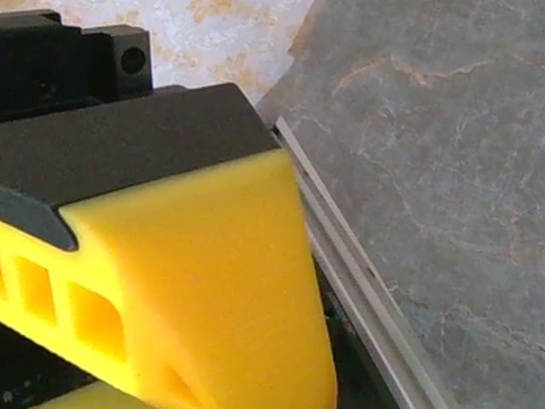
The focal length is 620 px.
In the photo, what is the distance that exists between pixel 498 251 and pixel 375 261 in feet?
0.367

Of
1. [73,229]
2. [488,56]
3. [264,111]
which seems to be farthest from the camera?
[264,111]

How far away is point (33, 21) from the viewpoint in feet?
0.397

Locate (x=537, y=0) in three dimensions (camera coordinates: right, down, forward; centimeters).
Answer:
(16.3, -12.5, 38.6)

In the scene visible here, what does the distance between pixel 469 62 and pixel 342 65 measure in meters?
0.157

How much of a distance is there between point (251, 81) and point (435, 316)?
385mm

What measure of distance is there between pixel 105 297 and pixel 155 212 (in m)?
0.012

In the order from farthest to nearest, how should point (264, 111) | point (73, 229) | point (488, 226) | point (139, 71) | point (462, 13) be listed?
1. point (264, 111)
2. point (462, 13)
3. point (488, 226)
4. point (139, 71)
5. point (73, 229)

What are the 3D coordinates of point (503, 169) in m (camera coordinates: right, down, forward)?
(0.140, -0.021, 0.379)

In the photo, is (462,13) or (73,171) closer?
(73,171)

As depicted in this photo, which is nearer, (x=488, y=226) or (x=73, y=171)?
(x=73, y=171)

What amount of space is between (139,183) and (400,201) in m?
0.389

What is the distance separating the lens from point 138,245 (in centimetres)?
7.4

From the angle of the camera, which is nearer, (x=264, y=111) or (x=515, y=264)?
(x=515, y=264)

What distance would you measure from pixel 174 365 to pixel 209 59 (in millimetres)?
618

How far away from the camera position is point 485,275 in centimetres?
37.0

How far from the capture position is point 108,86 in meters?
0.133

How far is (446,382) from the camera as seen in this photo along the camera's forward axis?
0.377 metres

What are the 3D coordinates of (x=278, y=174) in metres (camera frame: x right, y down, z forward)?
(0.001, -0.004, 0.087)

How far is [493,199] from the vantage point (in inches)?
14.93

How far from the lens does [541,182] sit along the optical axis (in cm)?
35.3

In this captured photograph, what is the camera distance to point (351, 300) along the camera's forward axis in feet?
1.549

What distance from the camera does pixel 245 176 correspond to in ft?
0.279
